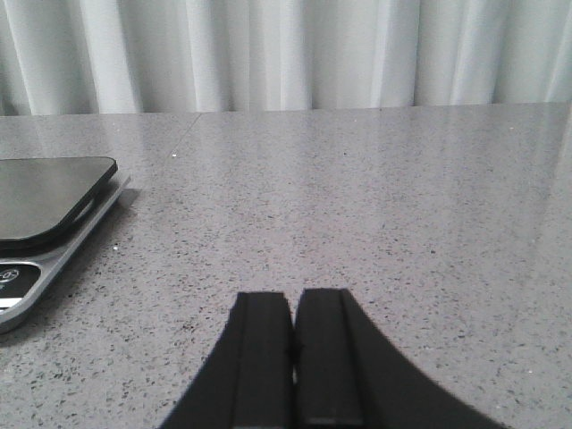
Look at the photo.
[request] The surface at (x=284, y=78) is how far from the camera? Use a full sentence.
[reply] The distance between the lens and the surface at (x=284, y=78) is 67.2 centimetres.
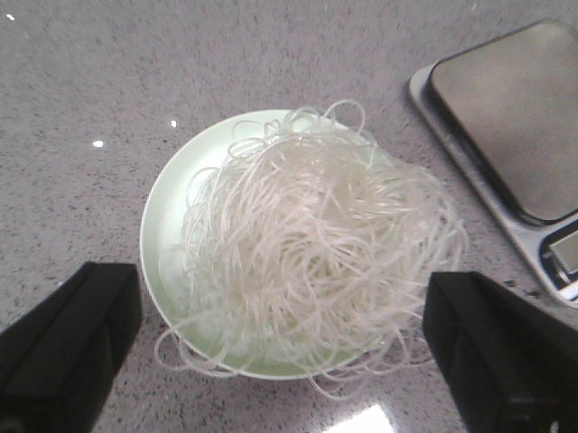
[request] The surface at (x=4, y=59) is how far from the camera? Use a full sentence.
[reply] The distance between the lens and the surface at (x=4, y=59) is 36.1 centimetres.
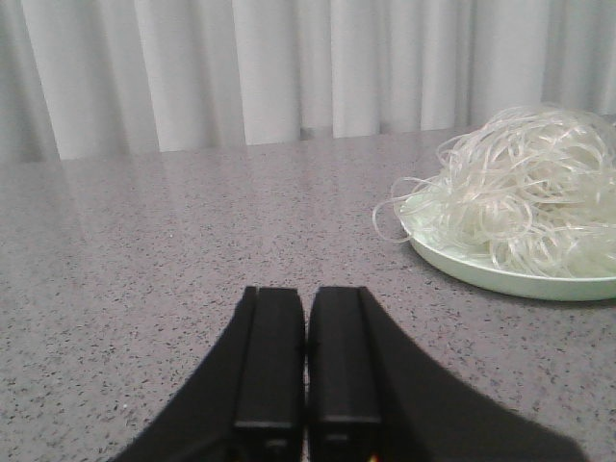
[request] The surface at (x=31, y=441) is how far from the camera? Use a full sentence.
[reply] The distance between the lens and the surface at (x=31, y=441) is 21.1 centimetres.
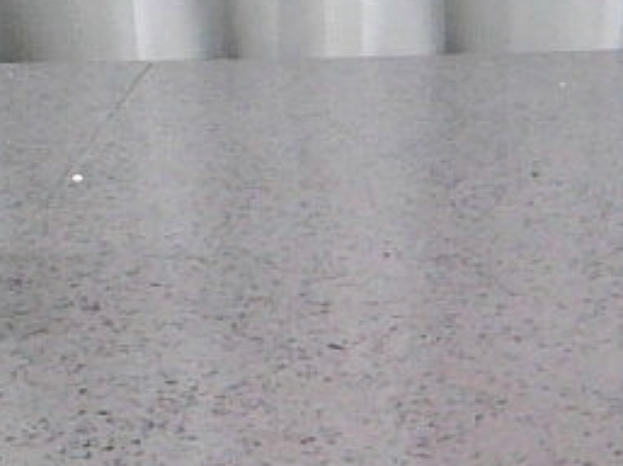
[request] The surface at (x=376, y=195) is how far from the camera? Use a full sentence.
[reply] The distance between the lens and the surface at (x=376, y=195) is 48.3 centimetres.
